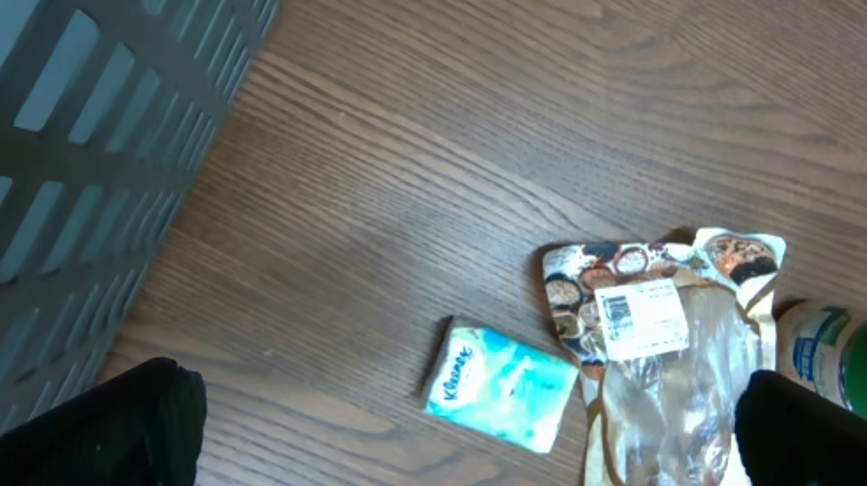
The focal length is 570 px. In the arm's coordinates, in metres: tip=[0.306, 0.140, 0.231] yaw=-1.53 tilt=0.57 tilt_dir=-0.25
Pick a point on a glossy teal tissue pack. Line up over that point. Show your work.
Glossy teal tissue pack: at (499, 384)
Spot straight below the gripper: (387, 283)
Offset right in the picture ~ 0.060 m
Offset up in the picture ~ -0.051 m
Picture right, in the arm's axes = (cos(yaw), sin(yaw)) = (cos(-1.53), sin(-1.53)) = (0.041, -0.999)
Picture up, in the arm's axes = (-sin(yaw), cos(yaw)) = (0.999, 0.041)
Move = offset right * picture right + offset up * picture up = 0.060 * (0.041, -0.999) + (-0.051) * (0.999, 0.041) = (-0.048, -0.062) m
New position = tip + move = (0.306, 0.140) + (-0.048, -0.062) = (0.258, 0.078) m
Distance to move = sqrt((-0.048)**2 + (-0.062)**2) = 0.078 m
Already lined up (within 0.02 m)? 0.078 >= 0.02, so no
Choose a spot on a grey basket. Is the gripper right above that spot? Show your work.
Grey basket: at (92, 120)
Spot straight below the gripper: (387, 283)
Offset right in the picture ~ -0.090 m
Offset up in the picture ~ 0.058 m
Picture right, in the arm's axes = (cos(yaw), sin(yaw)) = (cos(-1.53), sin(-1.53)) = (0.041, -0.999)
Picture up, in the arm's axes = (-sin(yaw), cos(yaw)) = (0.999, 0.041)
Move = offset right * picture right + offset up * picture up = -0.090 * (0.041, -0.999) + 0.058 * (0.999, 0.041) = (0.054, 0.092) m
New position = tip + move = (0.306, 0.140) + (0.054, 0.092) = (0.360, 0.232) m
Distance to move = sqrt(0.054**2 + 0.092**2) = 0.107 m
Lined up (within 0.02 m)? 0.107 >= 0.02, so no
